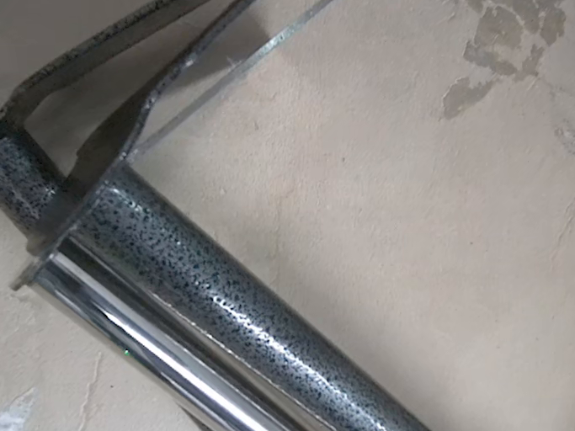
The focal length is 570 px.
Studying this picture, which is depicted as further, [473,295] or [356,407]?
[473,295]

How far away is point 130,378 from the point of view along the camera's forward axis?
21.0 cm

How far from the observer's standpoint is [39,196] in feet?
0.57

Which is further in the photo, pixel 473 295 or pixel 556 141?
pixel 556 141

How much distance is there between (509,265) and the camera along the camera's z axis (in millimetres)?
288

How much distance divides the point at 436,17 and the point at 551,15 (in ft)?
0.23

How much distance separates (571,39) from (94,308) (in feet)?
0.89

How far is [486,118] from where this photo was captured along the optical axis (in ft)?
0.93

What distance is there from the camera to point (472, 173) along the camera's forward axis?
280 mm

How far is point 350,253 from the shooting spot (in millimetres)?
251

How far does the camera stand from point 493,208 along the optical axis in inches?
11.20

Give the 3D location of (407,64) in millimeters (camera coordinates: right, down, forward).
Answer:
(53, -62, 266)

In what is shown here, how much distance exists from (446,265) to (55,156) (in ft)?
0.58

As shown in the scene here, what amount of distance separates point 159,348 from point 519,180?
205 mm

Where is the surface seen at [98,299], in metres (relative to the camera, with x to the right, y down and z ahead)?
(-0.055, 0.023, 0.160)

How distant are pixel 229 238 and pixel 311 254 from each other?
37 millimetres

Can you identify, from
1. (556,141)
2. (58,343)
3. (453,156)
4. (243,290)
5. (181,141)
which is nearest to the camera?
(243,290)

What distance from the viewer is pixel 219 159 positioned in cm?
22.8

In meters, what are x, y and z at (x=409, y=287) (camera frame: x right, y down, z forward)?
(0.056, 0.032, 0.263)

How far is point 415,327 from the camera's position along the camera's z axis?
0.26 m

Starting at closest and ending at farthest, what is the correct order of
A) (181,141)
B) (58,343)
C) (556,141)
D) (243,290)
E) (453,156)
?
(243,290) → (58,343) → (181,141) → (453,156) → (556,141)

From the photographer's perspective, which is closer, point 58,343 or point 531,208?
point 58,343

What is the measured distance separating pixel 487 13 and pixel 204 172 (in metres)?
0.16
